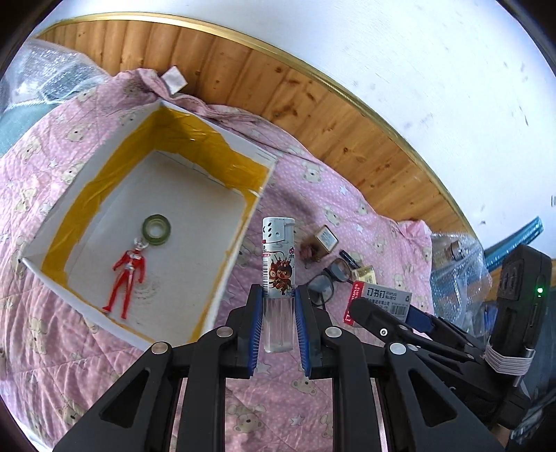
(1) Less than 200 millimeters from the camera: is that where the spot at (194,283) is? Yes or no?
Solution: no
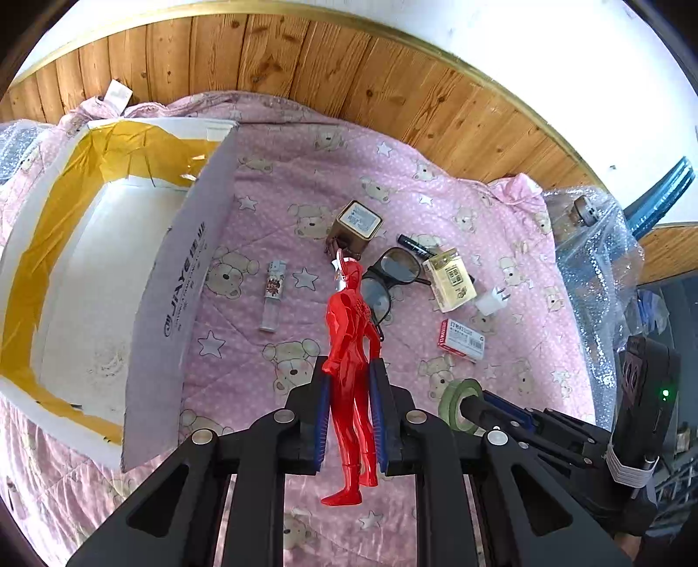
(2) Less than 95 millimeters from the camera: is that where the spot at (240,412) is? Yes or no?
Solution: no
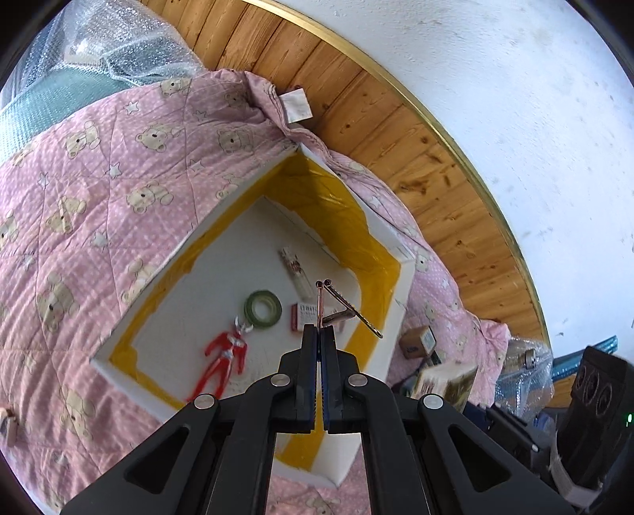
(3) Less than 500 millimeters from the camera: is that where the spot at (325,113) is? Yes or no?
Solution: yes
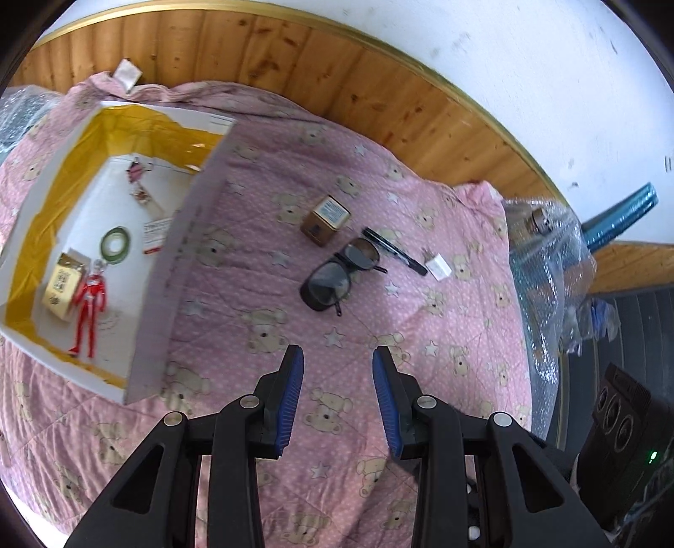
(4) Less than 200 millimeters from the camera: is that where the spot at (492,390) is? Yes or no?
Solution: no
